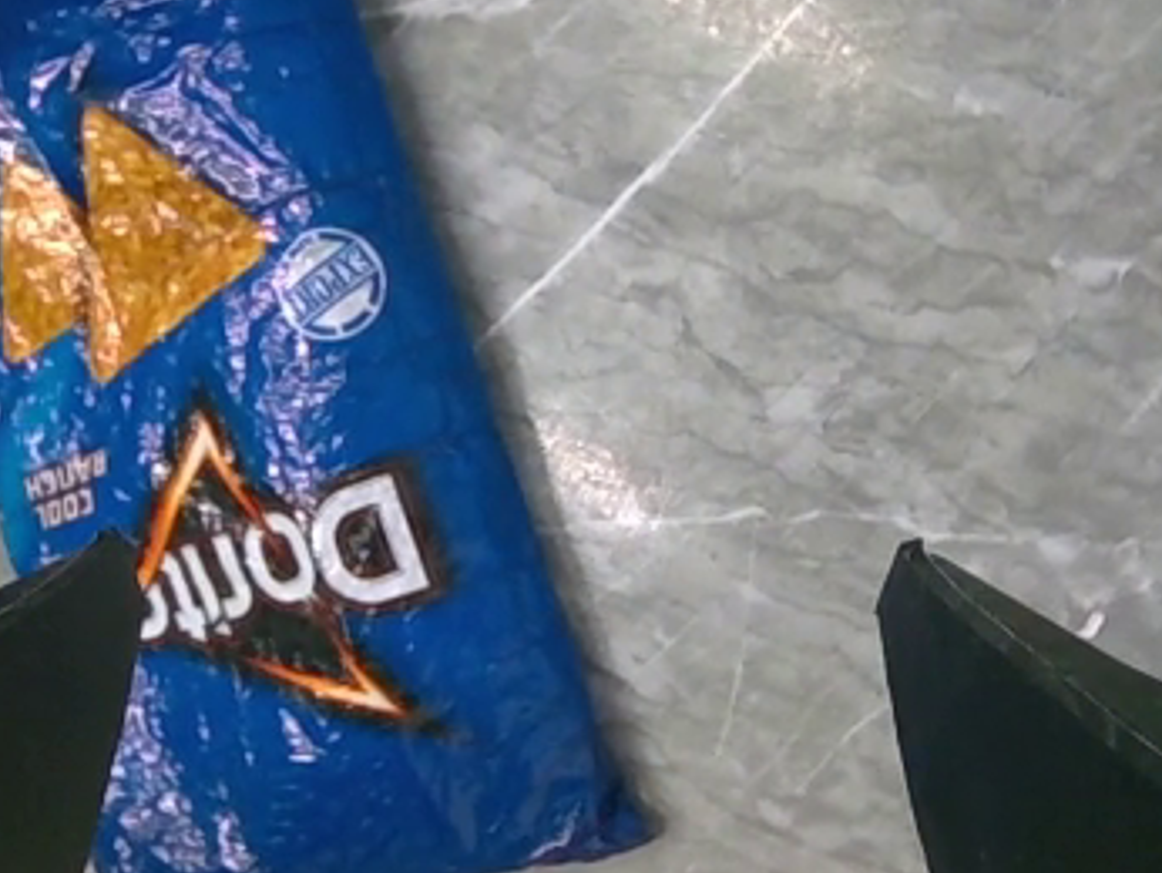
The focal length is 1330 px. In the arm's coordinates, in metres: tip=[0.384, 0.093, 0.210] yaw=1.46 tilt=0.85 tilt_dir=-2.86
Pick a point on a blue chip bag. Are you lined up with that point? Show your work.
Blue chip bag: at (196, 303)
Spot straight below the gripper: (856, 412)
Error right in the picture ~ -0.170 m
Error up in the picture ~ 0.025 m
Picture right, in the arm's axes = (cos(yaw), sin(yaw)) = (cos(1.46), sin(1.46)) = (0.111, 0.994)
Picture up, in the arm's axes = (-sin(yaw), cos(yaw)) = (-0.994, 0.111)
Move = error right * picture right + error up * picture up = -0.170 * (0.111, 0.994) + 0.025 * (-0.994, 0.111) = (-0.044, -0.166) m
Target = tip + move = (0.384, 0.093) + (-0.044, -0.166) = (0.340, -0.073) m
Distance to move = sqrt((-0.044)**2 + (-0.166)**2) = 0.172 m
Lined up (within 0.02 m)? 0.172 >= 0.02, so no
